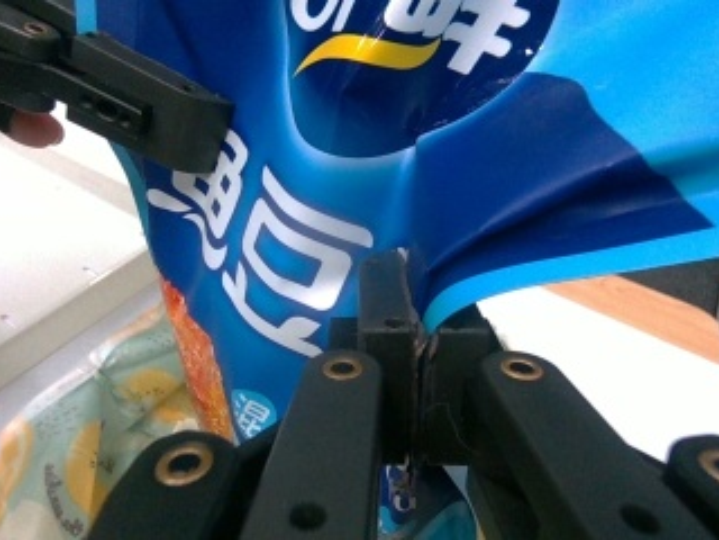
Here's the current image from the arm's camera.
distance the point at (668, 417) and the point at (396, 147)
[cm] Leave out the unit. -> 31.8
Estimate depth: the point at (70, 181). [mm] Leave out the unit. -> 444
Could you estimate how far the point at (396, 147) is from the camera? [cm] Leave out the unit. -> 10.3
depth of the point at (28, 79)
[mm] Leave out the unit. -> 117
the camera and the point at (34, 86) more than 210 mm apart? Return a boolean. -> False
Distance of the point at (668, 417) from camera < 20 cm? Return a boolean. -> False
